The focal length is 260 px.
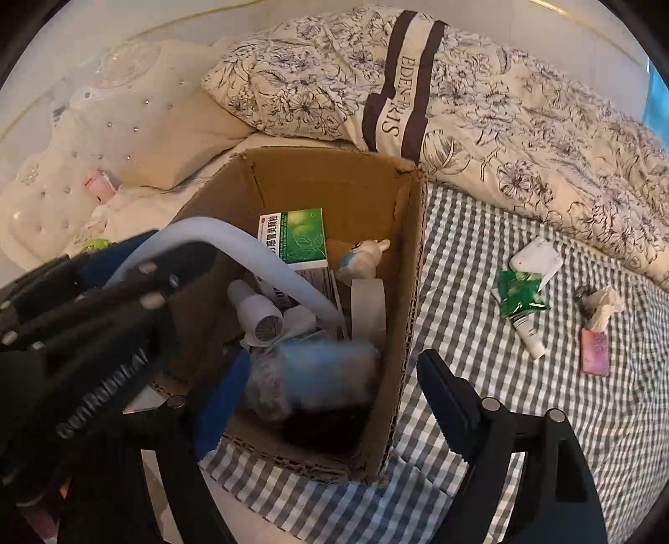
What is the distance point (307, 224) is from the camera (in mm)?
283

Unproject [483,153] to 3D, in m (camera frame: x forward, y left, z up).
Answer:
(0.358, -0.264, 0.225)

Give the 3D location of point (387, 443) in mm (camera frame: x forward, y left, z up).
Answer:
(113, -28, -84)

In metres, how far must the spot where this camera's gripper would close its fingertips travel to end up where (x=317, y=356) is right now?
0.078

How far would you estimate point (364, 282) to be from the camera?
24.2 centimetres

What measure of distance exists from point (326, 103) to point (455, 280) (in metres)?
0.420

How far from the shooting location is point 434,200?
15.83 inches

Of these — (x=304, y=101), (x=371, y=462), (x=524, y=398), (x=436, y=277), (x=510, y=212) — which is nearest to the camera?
(x=371, y=462)

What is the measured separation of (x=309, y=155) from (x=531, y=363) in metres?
0.359

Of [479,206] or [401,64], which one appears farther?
[401,64]

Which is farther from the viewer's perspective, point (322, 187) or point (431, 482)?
point (322, 187)

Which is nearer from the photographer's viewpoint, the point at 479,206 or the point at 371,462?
the point at 371,462

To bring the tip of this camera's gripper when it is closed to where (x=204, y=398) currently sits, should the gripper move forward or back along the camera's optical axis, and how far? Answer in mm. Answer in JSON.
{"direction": "back", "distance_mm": 56}

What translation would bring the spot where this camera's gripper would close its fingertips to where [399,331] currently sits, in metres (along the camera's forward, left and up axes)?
(0.021, -0.038, 0.006)

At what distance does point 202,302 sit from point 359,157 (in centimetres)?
23.8

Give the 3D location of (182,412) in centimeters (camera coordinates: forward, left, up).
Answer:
(6.5, 4.9, -4.3)

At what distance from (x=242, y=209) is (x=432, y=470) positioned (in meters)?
0.374

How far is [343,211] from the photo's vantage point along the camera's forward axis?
31.4 centimetres

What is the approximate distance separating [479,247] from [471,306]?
0.345ft

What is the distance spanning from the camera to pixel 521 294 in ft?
0.863

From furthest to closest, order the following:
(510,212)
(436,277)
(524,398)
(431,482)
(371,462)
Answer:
(510,212) → (436,277) → (524,398) → (431,482) → (371,462)

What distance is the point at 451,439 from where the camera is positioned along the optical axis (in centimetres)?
7.1

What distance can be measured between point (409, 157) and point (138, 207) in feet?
2.238

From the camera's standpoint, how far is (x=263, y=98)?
1.672 ft

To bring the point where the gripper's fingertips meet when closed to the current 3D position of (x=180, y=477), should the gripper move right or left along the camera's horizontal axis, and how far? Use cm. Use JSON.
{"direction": "left", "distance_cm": 4.0}

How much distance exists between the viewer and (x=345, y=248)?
353 millimetres

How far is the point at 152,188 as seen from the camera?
0.577 m
